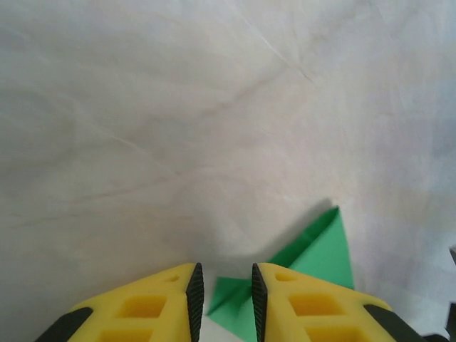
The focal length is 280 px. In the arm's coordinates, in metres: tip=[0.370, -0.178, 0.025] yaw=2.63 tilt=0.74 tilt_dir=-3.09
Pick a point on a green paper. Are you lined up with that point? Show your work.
Green paper: at (317, 253)
Where the gripper would land if lowered vertically: (213, 270)
Offset right in the image ≈ 0.056 m
Offset up in the image ≈ -0.006 m (measured parallel to the ground, though from here the point appears above the landing spot)
Image right, in the arm's axes = (cos(yaw), sin(yaw)) = (cos(2.63), sin(2.63)) = (-0.872, 0.490)
Image up, in the arm's axes = (-sin(yaw), cos(yaw)) = (-0.490, -0.872)
Move = offset right · image right + offset up · image up = 0.056 · (-0.872, 0.490) + (-0.006) · (-0.490, -0.872) = (-0.046, 0.033) m
Goal = tip + move = (0.370, -0.178) + (-0.046, 0.033) = (0.324, -0.145) m
Distance to move = √((-0.046)² + 0.033²) = 0.057 m
Lined up (within 0.02 m)? 0.057 ≥ 0.02, so no
